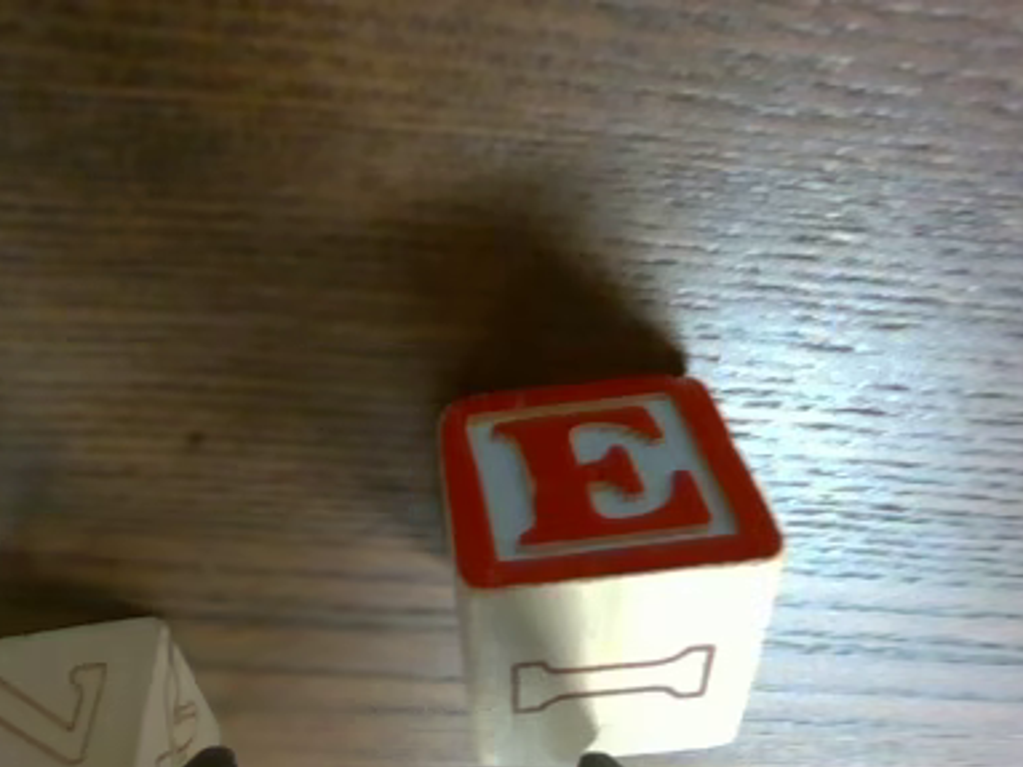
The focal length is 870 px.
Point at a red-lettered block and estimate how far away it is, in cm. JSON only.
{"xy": [612, 530], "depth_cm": 8.6}
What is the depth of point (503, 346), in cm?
9.7
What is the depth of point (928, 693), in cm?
14.5
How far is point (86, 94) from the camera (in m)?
0.077
